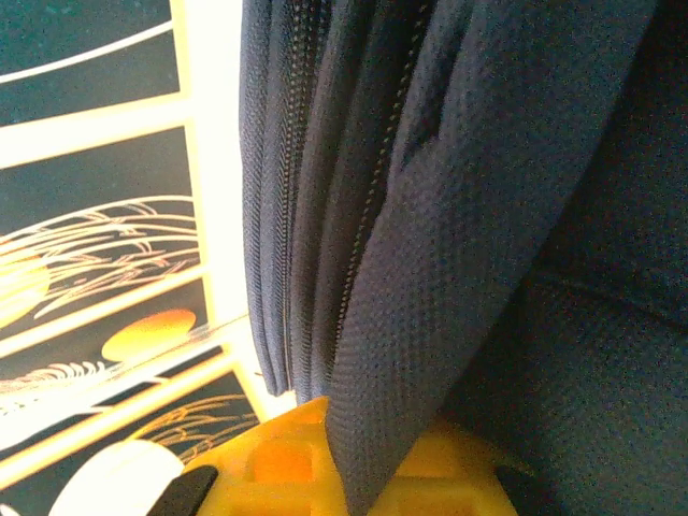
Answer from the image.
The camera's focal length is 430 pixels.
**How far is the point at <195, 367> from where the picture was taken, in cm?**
roughly 92.7 centimetres

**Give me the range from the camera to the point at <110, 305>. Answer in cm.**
roughly 68.1 centimetres

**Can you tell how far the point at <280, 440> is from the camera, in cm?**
roughly 7.0 centimetres

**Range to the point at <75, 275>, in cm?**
roughly 57.8 centimetres

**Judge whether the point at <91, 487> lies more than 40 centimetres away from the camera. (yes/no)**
yes

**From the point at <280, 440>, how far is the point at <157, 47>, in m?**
roughly 0.424 metres

